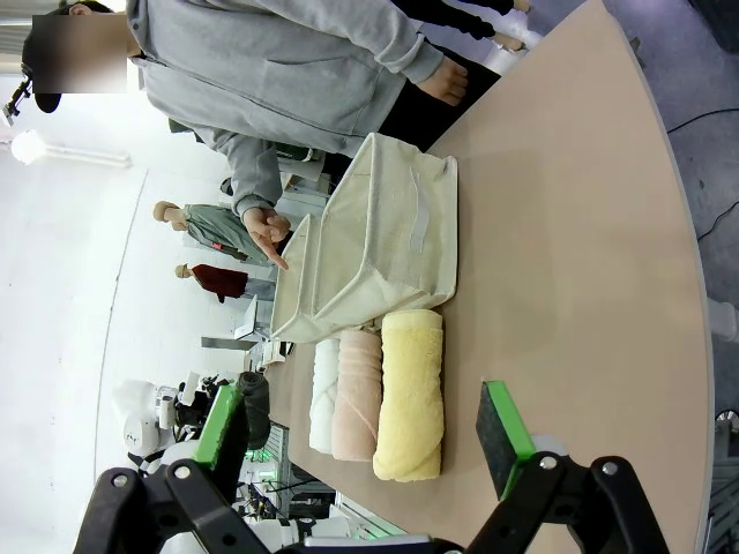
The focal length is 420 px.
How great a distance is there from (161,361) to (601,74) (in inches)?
192.68

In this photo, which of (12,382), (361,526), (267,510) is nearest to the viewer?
(361,526)

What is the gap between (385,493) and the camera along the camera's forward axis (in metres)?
0.60

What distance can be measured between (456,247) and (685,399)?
1.161 feet

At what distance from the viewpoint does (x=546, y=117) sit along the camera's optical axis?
0.41 m

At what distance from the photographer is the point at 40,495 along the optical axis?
122.58 inches

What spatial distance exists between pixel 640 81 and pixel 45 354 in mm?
5291

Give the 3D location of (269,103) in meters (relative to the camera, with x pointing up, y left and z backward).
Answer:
(0.322, 0.178, -0.682)

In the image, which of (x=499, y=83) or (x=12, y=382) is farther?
(x=12, y=382)

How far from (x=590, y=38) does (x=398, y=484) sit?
62.7cm

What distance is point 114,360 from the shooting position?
4088 mm

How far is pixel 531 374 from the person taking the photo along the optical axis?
0.38 m

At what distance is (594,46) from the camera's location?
1.145 ft

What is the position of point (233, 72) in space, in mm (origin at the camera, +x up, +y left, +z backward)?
(360, 231, -623)

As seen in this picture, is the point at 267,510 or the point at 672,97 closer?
the point at 672,97

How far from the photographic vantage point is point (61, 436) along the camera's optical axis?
3.49 m

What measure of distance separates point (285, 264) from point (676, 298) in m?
0.90

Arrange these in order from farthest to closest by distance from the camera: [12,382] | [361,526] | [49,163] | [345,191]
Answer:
[49,163]
[12,382]
[361,526]
[345,191]

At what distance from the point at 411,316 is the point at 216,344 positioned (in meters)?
2.26

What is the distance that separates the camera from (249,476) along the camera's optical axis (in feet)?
7.47

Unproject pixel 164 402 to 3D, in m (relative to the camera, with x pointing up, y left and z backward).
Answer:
(-0.248, 0.435, -0.792)

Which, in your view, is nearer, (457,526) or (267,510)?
(457,526)

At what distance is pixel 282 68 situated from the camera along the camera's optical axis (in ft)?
2.03
